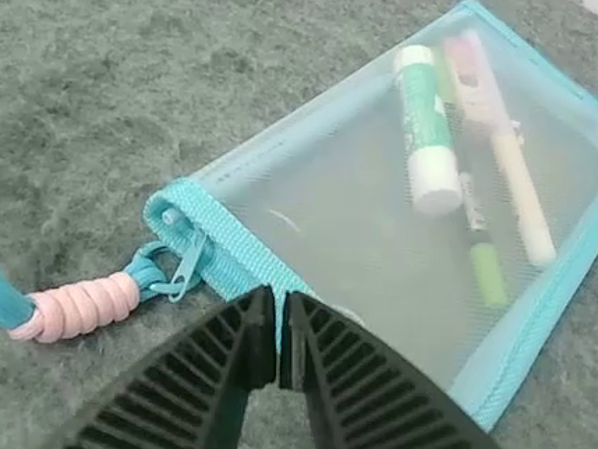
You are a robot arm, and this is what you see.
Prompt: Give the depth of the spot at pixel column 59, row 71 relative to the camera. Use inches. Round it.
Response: 11

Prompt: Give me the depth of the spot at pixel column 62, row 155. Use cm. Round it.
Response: 25

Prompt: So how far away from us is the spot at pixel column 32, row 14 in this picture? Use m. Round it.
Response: 0.28

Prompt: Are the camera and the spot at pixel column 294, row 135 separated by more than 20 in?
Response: No.

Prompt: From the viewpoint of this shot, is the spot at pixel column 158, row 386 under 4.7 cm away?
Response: No.

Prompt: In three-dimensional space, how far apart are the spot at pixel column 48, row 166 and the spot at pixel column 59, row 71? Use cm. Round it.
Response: 5

